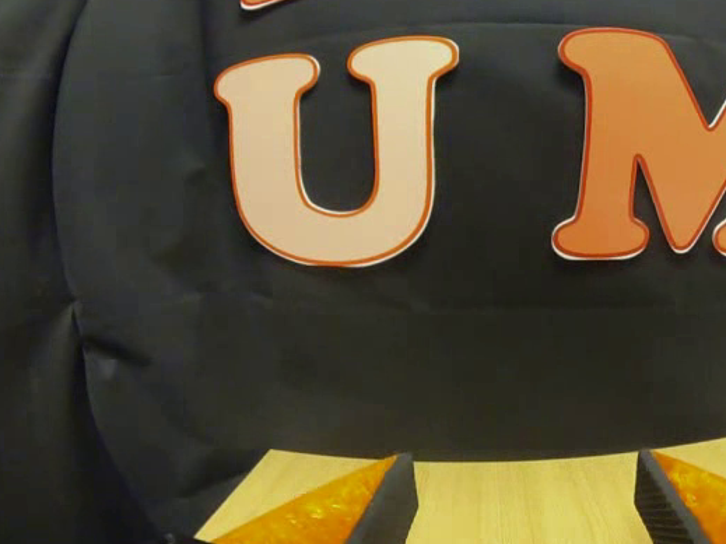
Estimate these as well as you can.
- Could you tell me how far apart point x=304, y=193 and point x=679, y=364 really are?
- Approx. 0.538 metres
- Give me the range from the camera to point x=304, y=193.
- Approx. 0.552 metres
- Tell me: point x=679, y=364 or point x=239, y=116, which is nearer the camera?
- Point x=679, y=364
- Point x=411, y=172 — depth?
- Approx. 0.501 metres
